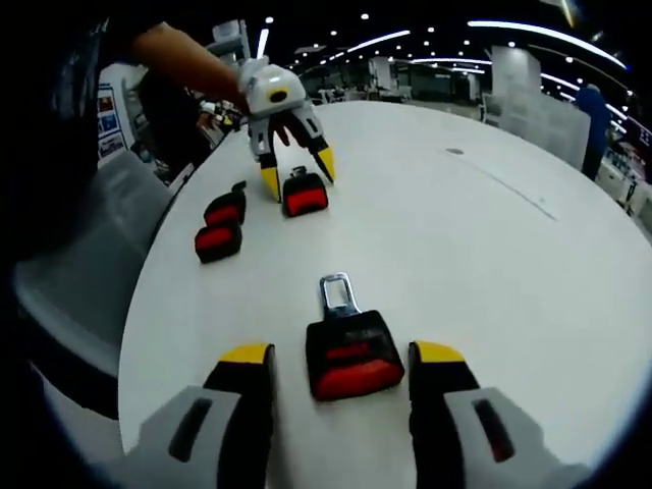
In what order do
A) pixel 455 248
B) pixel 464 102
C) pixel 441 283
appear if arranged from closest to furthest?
1. pixel 441 283
2. pixel 455 248
3. pixel 464 102

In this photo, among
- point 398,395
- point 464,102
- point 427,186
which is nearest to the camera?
point 398,395

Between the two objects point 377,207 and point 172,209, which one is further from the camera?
point 172,209

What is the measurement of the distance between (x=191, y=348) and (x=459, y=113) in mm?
5683

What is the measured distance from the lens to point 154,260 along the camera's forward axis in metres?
0.230

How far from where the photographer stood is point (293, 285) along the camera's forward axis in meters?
0.174

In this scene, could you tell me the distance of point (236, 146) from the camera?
66.5 centimetres

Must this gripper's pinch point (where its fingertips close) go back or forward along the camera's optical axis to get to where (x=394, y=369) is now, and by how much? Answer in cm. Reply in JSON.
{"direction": "back", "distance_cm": 3.1}

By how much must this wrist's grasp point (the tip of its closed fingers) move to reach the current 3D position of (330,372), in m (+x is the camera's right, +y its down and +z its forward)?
(-0.005, -0.001, -0.031)

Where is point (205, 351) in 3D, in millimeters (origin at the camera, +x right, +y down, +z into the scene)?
(-100, 80, 133)

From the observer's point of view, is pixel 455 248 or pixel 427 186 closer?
pixel 455 248

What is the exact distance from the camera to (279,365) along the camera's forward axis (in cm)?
12.5

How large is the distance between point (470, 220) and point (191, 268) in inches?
12.65

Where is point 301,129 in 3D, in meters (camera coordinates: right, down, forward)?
(-0.045, -0.168, 0.266)

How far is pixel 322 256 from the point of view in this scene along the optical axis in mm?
195

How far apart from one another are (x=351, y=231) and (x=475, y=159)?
340mm

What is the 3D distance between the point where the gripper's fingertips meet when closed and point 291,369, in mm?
35

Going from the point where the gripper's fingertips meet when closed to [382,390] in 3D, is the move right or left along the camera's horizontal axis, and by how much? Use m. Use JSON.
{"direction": "right", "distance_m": 0.025}

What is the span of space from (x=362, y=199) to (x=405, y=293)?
0.469 feet

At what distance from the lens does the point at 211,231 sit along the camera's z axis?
19.8 centimetres

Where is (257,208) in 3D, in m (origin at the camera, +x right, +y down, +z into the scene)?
(-0.104, -0.057, 0.278)

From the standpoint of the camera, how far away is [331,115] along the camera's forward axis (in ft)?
2.763

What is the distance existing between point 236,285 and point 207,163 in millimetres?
600

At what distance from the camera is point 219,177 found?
0.421 meters

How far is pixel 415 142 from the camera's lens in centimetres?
42.6

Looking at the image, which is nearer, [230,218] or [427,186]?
[230,218]

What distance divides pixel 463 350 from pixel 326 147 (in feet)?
0.909
